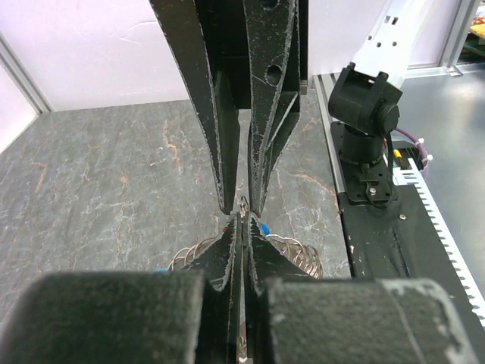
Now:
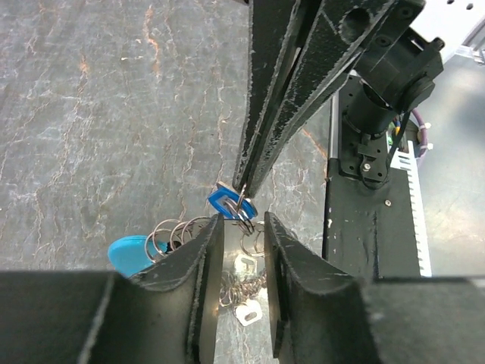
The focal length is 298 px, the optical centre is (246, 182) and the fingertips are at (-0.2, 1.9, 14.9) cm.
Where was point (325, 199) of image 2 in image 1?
[342, 229]
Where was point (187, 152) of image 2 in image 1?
[213, 221]
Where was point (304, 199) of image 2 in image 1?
[322, 234]
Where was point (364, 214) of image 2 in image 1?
[383, 233]
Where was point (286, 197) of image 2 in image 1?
[306, 236]
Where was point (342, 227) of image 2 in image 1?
[364, 249]
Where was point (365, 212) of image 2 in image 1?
[384, 231]
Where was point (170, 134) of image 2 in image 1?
[197, 211]
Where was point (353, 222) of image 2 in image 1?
[374, 243]
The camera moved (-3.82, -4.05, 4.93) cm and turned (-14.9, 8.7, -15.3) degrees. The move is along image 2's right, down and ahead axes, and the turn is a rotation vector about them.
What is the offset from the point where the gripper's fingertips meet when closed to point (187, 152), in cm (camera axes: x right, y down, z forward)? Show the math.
In image 1: (213, 221)
Lens distortion: small
Without the rotation = (213, 221) rotated by (14.9, -8.7, 15.3) degrees = (167, 127)
Disparity in y = 127 - 152 = -25 px
Pixels from centre = 127 - 182 = -55 px
Depth = (focal length * move down - pixels from centre * move ahead) / disparity = (298 * (-4.05) - (-55) * 4.93) / (-25) = (-1206.9 - (-271.15)) / (-25) = -935.75 / (-25) = 37.4 cm
Right of the camera = (x - centre x) * depth / focal length = (187 - 246) * 37.4 / 298 = -7.4 cm
Down from the camera = (y - centre y) * depth / focal length = (152 - 182) * 37.4 / 298 = -3.8 cm
From the fingertips = (right, down, depth) - fingertips = (-7.4, -3.8, 37.4) - (-0.2, 1.9, 14.9) = (-7.2, -5.7, 22.5) cm
Would closing now pinch that exact spot? no
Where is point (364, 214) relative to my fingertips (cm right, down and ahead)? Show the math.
In image 1: (383, 233)
Lens distortion: small
Without the rotation = (383, 233) rotated by (14.9, -8.7, 15.3) degrees = (323, 181)
Disparity in x = 323 - 364 = -41 px
Pixels from centre = 323 - 246 = 77 px
Depth = (focal length * move right - pixels from centre * move ahead) / disparity = (298 * (-3.82) - 77 * 4.93) / (-41) = (-1138.36 - 379.61) / (-41) = -1517.97 / (-41) = 37.0 cm
Right of the camera = (x - centre x) * depth / focal length = (364 - 246) * 37.0 / 298 = 14.7 cm
Down from the camera = (y - centre y) * depth / focal length = (214 - 182) * 37.0 / 298 = 4.0 cm
From the fingertips = (right, down, depth) - fingertips = (14.7, 4.0, 37.0) - (-0.2, 1.9, 14.9) = (14.9, 2.1, 22.1) cm
Would closing now pinch that exact spot? no
